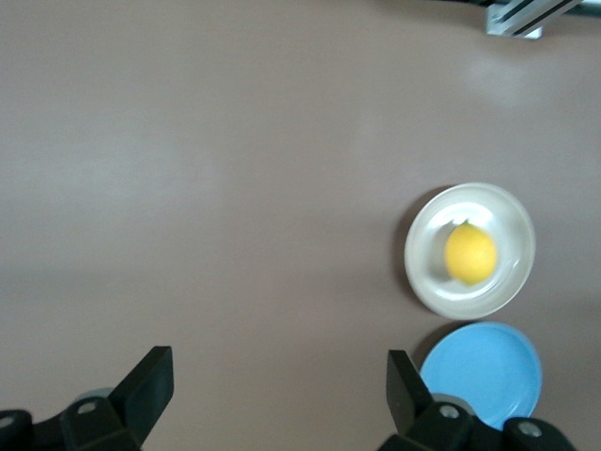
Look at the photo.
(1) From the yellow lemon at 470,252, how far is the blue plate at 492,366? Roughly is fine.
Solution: 21 cm.
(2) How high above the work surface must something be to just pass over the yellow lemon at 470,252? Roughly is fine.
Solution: 7 cm.
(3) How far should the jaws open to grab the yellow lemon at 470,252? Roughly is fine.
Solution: 7 cm.
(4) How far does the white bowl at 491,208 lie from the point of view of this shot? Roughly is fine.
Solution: 54 cm.
